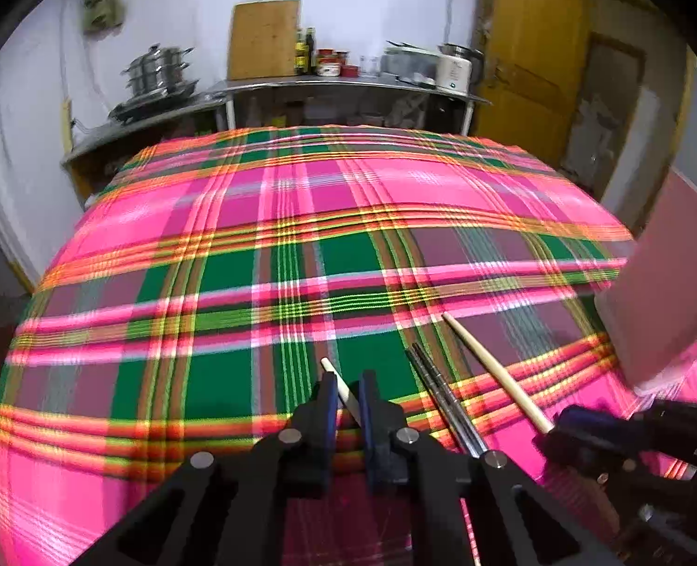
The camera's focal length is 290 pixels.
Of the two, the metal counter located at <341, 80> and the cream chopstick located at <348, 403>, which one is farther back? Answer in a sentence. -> The more distant is the metal counter.
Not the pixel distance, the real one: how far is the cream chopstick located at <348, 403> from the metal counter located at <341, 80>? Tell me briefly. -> roughly 46.4 inches
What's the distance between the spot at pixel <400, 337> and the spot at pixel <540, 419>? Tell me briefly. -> Estimated: 3.5 inches.
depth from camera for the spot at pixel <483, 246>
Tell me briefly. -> 7.8 inches from the camera.
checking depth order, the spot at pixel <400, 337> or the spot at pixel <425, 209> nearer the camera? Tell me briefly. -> Going with the spot at pixel <400, 337>.
